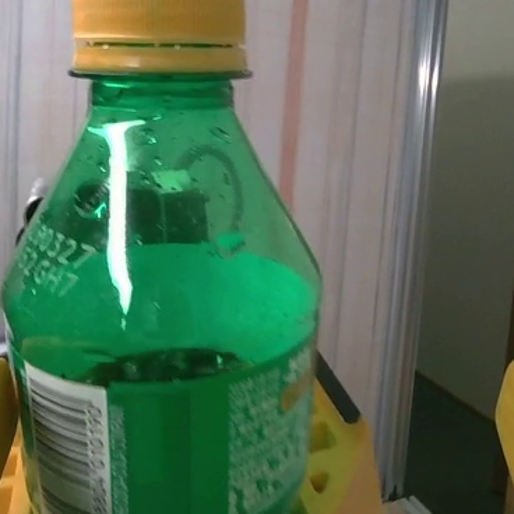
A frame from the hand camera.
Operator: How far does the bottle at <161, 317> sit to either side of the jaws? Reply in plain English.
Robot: Lining my fingers up with the bottle at <161, 317> takes a sideways move of 1.4 centimetres left.
